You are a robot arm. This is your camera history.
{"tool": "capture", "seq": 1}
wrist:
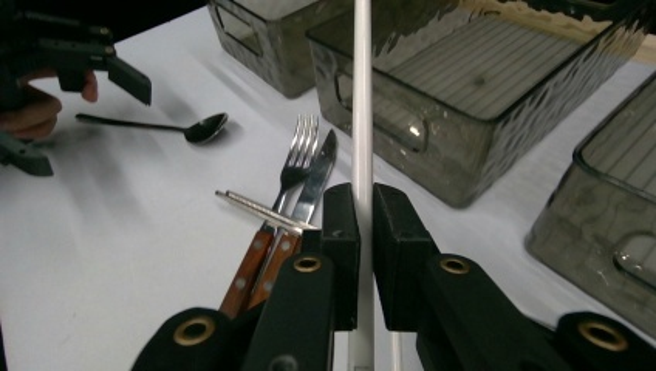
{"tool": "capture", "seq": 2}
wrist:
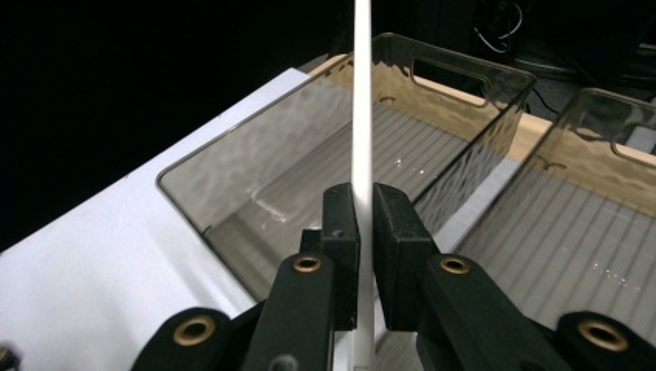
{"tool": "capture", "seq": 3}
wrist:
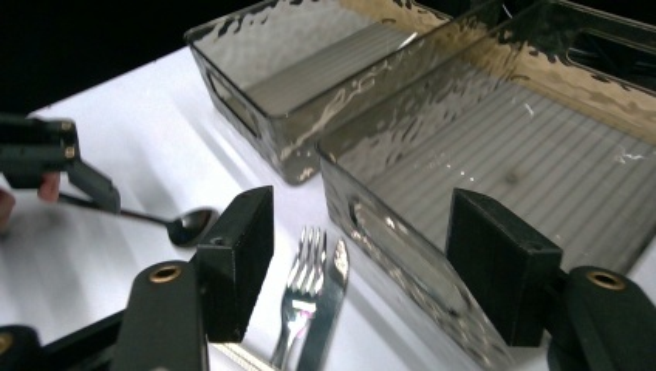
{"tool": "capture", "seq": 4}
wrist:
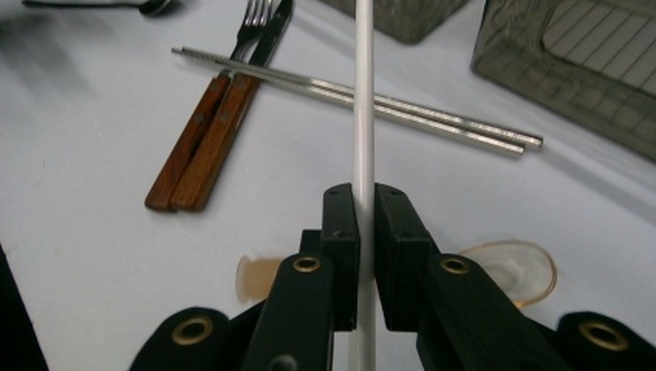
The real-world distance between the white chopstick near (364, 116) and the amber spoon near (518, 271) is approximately 101 millimeters.
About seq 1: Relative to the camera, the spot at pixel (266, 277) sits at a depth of 196 millimeters.
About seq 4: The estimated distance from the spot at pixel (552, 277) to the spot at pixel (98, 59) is 340 millimeters.
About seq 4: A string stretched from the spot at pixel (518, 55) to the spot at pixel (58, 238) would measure 271 millimeters.
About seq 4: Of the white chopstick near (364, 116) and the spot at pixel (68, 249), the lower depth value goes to the white chopstick near (364, 116).
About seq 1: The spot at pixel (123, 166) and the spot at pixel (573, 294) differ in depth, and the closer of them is the spot at pixel (573, 294).
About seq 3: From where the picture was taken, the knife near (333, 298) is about 214 millimeters away.
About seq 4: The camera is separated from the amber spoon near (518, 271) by 145 millimeters.
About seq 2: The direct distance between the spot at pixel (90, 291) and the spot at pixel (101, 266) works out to 22 millimeters.
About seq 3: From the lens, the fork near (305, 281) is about 224 millimeters away.
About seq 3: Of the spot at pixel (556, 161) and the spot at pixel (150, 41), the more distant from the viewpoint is the spot at pixel (150, 41).
